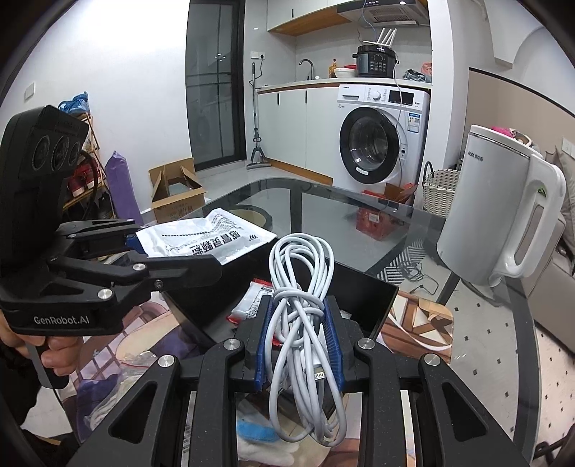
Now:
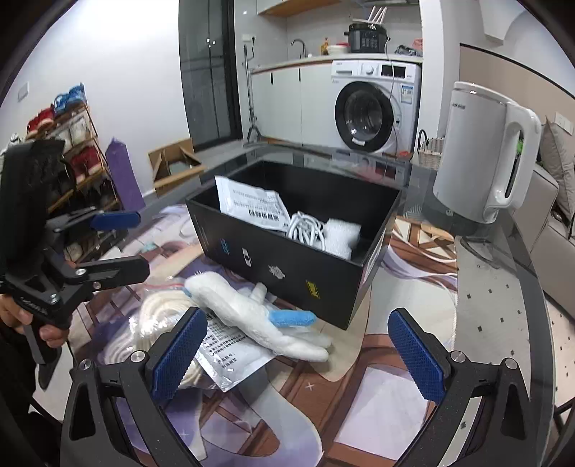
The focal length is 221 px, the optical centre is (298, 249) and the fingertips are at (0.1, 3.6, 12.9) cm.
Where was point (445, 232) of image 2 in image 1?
[444, 308]
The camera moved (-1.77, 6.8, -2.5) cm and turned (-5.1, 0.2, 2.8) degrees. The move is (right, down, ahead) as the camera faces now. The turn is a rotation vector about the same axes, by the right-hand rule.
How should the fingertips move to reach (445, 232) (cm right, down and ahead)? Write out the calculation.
Same point in image 1: (444, 308)
Lens distortion: too large to triangulate
Depth by eye ≈ 25.8 cm
Right of the camera ≈ 20.4 cm
Down from the camera ≈ -2.3 cm
Offset = (right, down, depth) - fingertips = (20.4, -2.3, 25.8) - (0.1, 3.6, 12.9) = (20.3, -5.9, 12.9) cm
Is that point where the fingertips would close? no
